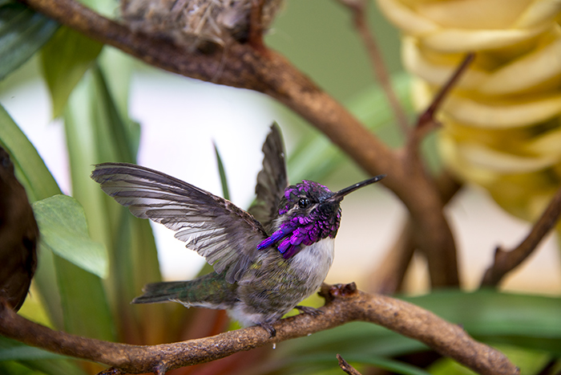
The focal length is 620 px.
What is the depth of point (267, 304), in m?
0.181
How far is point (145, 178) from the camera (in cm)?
16.0
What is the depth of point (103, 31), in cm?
23.3
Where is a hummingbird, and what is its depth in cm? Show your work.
Location: (240, 237)
Edges: (91, 177), (332, 261)
Apparent size = √((332 - 91)² + (261 - 177)²) = 255 px
Real size ≈ 7.3 cm
Distance = focal length · real size / apparent size = 620 · 7.3 / 255 = 17.7 cm
